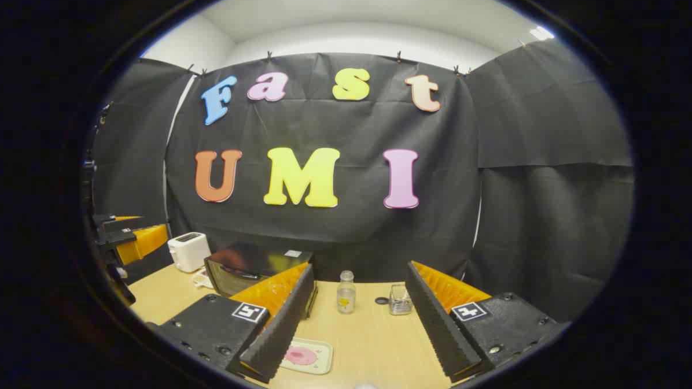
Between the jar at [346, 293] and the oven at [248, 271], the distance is 11.9 inches.
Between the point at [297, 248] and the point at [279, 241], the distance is 3.8 inches.
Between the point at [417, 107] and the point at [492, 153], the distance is 19.5 inches.
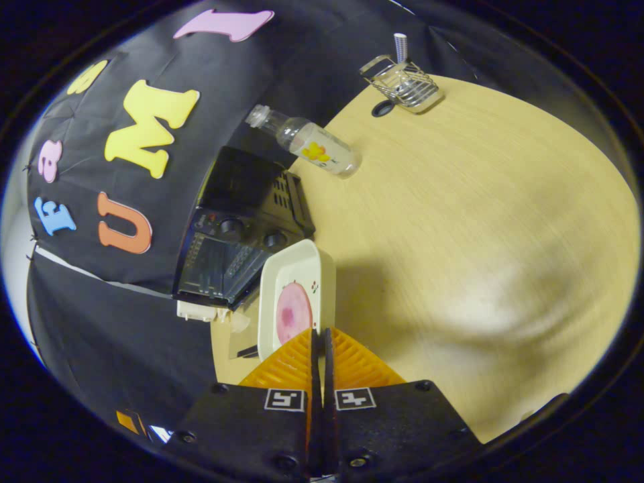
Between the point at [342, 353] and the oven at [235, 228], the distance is 9.2 inches.
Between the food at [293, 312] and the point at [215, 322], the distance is 27.9 inches.
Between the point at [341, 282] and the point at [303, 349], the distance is 7.1 inches.
